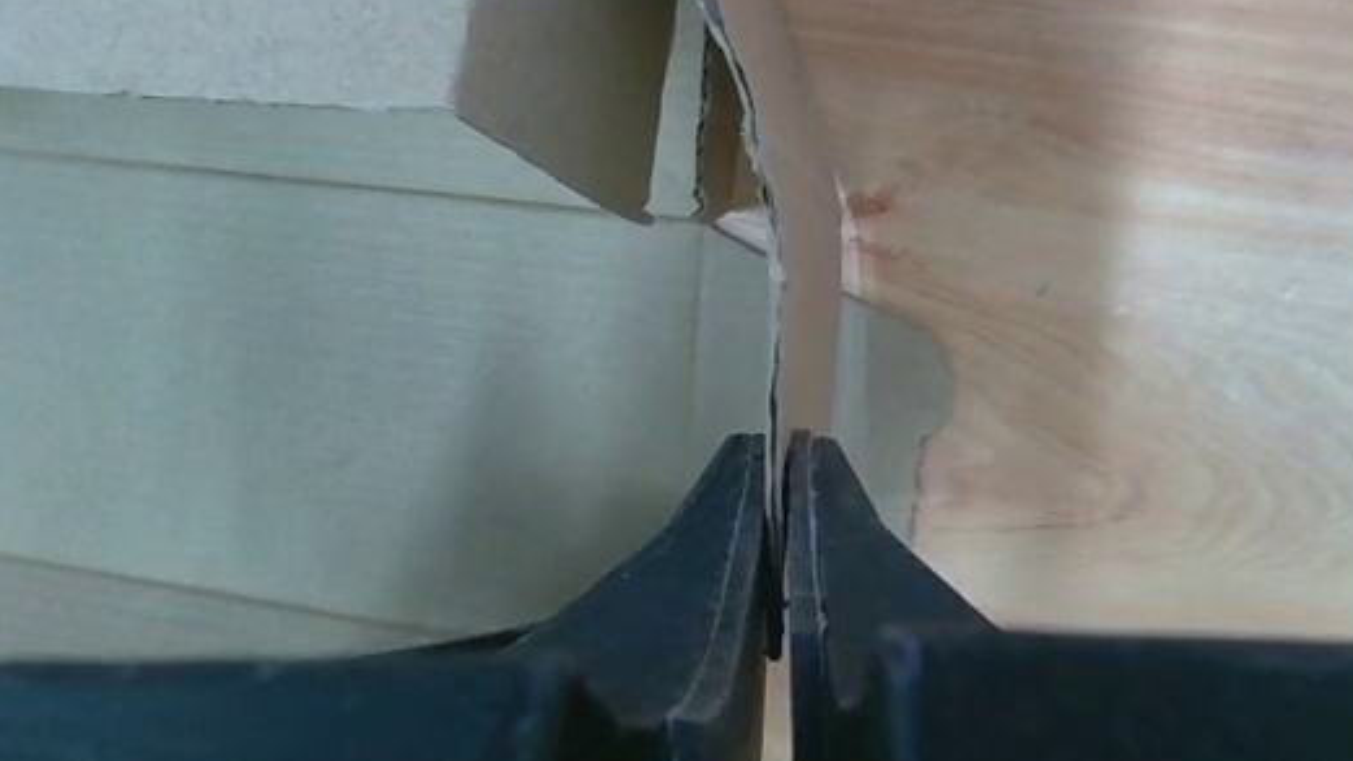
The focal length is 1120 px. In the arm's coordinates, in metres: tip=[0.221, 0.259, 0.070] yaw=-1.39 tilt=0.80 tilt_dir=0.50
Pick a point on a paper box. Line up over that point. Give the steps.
Paper box: pixel (286, 328)
Going straight down, the gripper lands at: (844, 396)
Gap right in the picture ≈ -0.116 m
Gap up in the picture ≈ 0.011 m
Picture right, in the arm's axes = (cos(yaw), sin(yaw)) = (cos(-1.39), sin(-1.39)) = (0.180, -0.984)
Picture up, in the arm's axes = (-sin(yaw), cos(yaw)) = (0.984, 0.180)
Move = gap right × picture right + gap up × picture up = -0.116 × (0.180, -0.984) + 0.011 × (0.984, 0.180) = (-0.010, 0.116) m
Goal = tip + move = (0.221, 0.259) + (-0.010, 0.116) = (0.211, 0.375) m
Distance to move = √((-0.010)² + 0.116²) = 0.116 m
Lined up before moving (within 0.02 m)? 0.116 ≥ 0.02, so no
